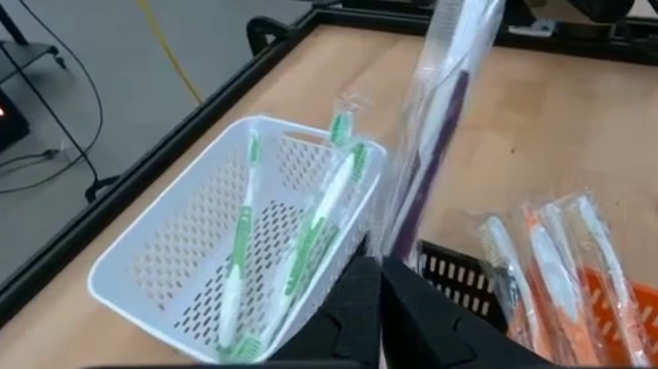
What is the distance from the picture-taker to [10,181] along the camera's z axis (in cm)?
192.3

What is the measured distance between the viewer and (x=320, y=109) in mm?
517

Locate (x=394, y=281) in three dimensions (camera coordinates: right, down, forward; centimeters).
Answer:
(1.3, 2.0, 8.9)

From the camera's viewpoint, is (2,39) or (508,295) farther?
(2,39)

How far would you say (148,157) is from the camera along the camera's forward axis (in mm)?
470

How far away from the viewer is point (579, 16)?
5.64 inches

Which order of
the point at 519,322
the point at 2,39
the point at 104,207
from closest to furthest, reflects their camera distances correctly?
the point at 519,322, the point at 104,207, the point at 2,39

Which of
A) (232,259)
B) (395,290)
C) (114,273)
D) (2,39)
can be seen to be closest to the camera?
(395,290)

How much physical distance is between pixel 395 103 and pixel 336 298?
44.5cm

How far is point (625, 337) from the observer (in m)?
0.231

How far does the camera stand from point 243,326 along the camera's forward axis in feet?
1.062

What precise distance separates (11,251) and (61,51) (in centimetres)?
164.4

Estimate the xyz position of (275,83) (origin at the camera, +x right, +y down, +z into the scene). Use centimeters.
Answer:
(-6.9, -13.1, 57.1)

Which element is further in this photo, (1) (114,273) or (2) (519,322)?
(1) (114,273)

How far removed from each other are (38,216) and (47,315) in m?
1.642

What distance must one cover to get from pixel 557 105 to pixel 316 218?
31.5cm

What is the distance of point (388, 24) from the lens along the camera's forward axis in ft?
2.028

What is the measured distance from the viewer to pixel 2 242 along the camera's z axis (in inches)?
65.40

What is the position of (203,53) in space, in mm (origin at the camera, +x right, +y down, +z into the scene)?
(-717, -751, 2511)

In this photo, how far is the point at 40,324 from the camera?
36.3cm

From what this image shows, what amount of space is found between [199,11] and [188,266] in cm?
296.3

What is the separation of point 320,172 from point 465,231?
0.133 m
